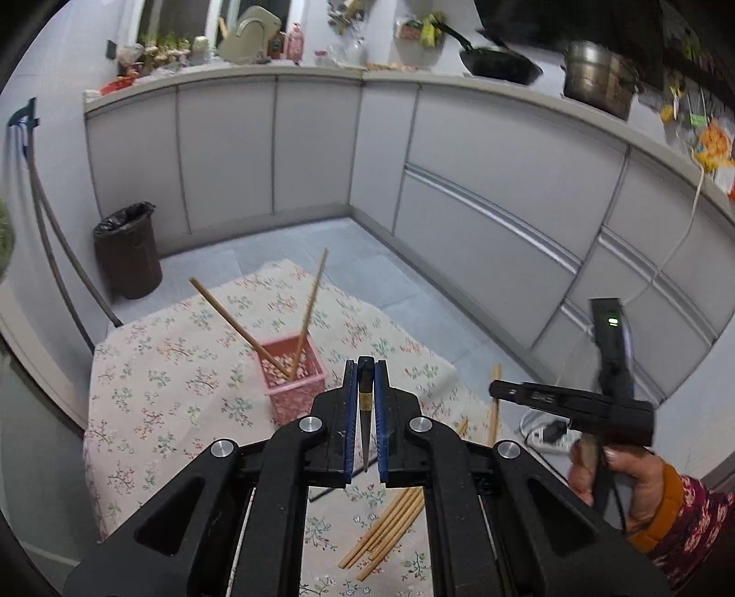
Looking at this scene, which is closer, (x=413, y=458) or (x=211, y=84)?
(x=413, y=458)

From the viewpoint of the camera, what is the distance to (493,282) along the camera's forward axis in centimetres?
81.7

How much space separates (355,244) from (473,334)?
663mm

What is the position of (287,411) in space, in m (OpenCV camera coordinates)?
(-0.101, 0.141, 0.327)

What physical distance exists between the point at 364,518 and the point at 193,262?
1.139 metres

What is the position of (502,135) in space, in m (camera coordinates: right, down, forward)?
(0.372, -0.454, 0.620)

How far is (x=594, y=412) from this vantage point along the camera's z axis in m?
0.132

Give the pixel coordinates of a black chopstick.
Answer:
(365,404)

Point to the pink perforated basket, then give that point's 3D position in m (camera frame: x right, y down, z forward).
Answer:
(294, 385), at (-0.081, 0.095, 0.296)

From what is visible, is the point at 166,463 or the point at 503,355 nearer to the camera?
the point at 166,463

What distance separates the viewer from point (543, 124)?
50.5cm

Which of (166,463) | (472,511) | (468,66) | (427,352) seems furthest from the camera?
(468,66)

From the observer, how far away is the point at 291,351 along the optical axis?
0.359m

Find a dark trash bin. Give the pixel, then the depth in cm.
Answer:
(131, 253), 71.5 cm

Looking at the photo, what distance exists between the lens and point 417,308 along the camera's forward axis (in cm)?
98.1

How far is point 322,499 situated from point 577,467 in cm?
27.9

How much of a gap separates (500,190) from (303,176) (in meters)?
0.874

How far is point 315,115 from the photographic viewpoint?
3.350ft

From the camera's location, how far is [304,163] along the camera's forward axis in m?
1.155

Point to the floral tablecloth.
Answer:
(161,367)

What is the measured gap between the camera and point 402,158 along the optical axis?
3.261ft
